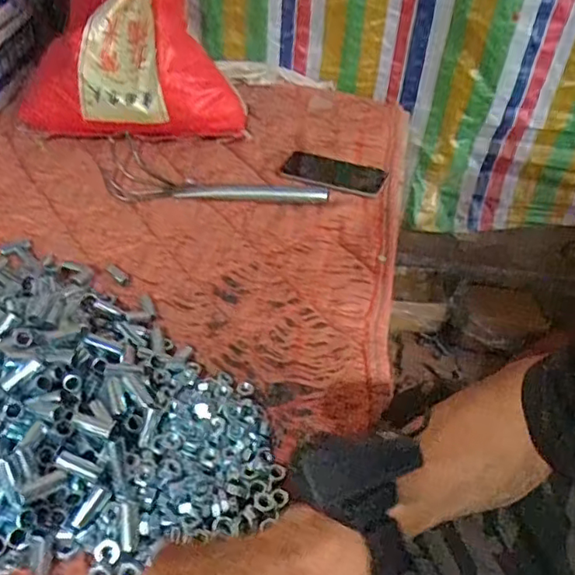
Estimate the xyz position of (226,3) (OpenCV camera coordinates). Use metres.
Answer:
(-0.097, -0.452, 0.907)

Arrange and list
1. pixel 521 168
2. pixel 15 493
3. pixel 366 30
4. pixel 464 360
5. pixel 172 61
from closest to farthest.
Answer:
pixel 15 493, pixel 172 61, pixel 366 30, pixel 521 168, pixel 464 360

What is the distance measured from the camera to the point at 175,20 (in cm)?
75.9

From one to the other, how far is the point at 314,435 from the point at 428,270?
855 millimetres

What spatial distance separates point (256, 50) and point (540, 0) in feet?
1.449

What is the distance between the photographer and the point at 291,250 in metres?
0.697

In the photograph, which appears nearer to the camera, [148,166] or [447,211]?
[148,166]

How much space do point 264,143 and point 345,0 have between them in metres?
0.254

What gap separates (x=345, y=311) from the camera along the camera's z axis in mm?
626

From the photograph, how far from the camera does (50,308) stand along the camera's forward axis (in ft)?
1.696

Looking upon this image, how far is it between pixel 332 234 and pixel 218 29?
1.477 ft

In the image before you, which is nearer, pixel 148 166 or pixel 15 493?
pixel 15 493

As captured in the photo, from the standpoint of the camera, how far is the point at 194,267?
663 millimetres

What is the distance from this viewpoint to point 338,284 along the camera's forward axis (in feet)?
2.163

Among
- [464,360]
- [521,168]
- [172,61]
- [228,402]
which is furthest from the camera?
[464,360]

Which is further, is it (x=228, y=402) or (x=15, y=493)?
(x=228, y=402)

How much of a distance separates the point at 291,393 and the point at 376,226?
0.986 ft

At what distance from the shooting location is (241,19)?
92.1 cm

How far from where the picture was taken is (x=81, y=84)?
0.769 metres

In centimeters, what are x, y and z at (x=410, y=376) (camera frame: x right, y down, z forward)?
(25.7, 18.6, 119.0)

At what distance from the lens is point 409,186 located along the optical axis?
1.084 m

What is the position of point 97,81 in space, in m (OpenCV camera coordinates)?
(-0.258, -0.281, 0.775)

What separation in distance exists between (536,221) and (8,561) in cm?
105.9
